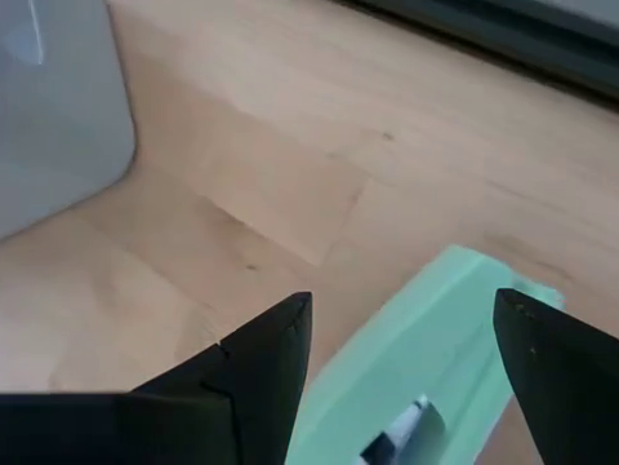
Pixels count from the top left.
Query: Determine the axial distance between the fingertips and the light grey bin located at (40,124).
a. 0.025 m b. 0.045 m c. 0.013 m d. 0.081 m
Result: d
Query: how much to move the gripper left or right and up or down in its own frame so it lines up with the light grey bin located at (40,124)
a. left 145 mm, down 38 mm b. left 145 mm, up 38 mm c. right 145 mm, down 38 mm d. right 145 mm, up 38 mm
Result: b
